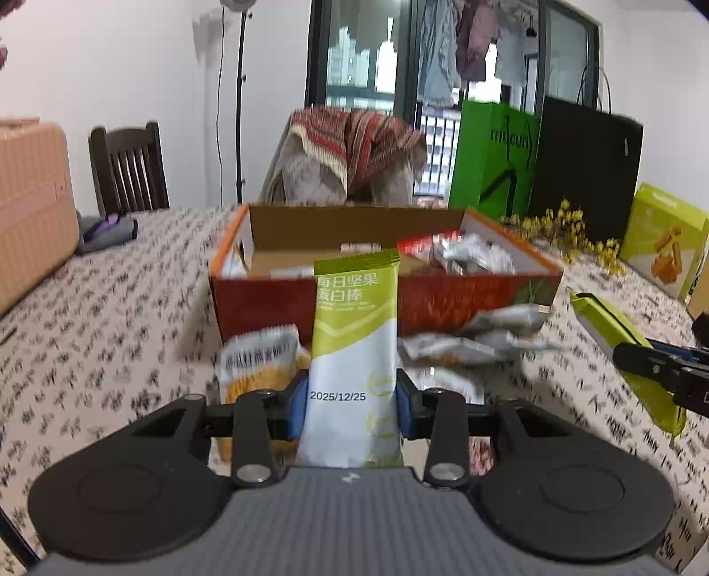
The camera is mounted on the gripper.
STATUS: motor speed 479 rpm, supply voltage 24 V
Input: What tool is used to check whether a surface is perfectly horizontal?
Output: A spirit level
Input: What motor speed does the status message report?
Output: 479 rpm
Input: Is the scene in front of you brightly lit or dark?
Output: The scene is brightly lit.
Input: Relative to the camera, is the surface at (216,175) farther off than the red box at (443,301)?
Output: Yep.
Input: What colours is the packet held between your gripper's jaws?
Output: It is yellow-green and white.
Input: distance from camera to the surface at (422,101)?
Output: Approx. 2.295 m.
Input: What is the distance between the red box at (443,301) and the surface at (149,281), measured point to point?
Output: Approx. 0.344 m.
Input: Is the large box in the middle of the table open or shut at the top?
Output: It is open at the top.
